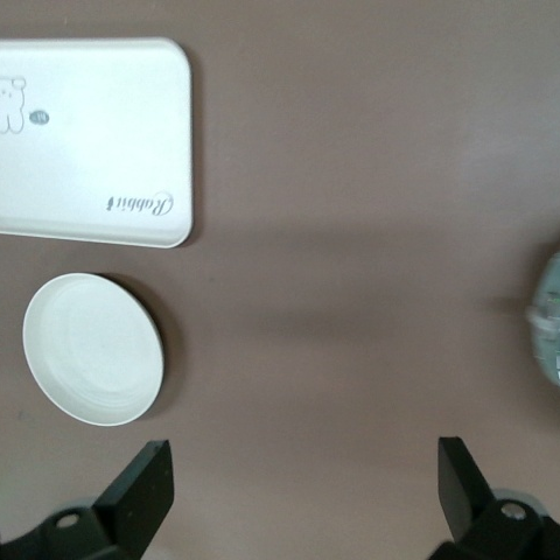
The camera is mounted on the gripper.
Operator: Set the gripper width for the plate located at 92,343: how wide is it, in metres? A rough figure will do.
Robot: Just about 0.20 metres.
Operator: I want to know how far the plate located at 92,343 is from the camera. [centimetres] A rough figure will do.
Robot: Somewhere near 59 centimetres.
